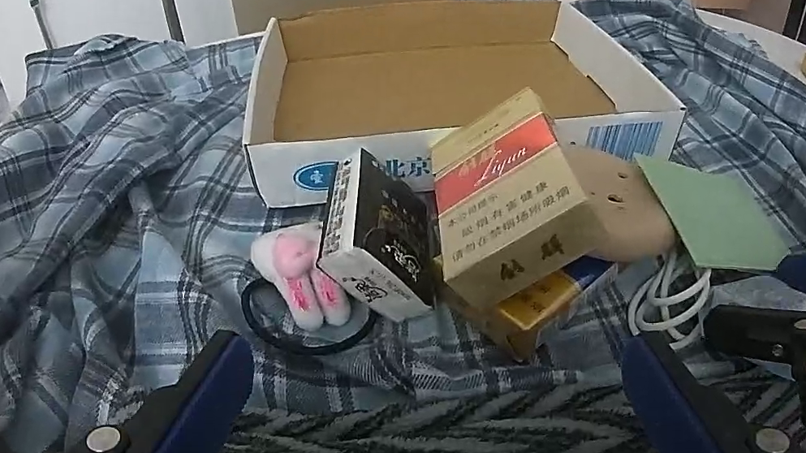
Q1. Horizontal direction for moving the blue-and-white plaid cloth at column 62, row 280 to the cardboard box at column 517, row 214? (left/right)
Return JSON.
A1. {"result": "right"}

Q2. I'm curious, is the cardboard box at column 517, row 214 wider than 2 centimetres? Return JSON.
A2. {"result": true}

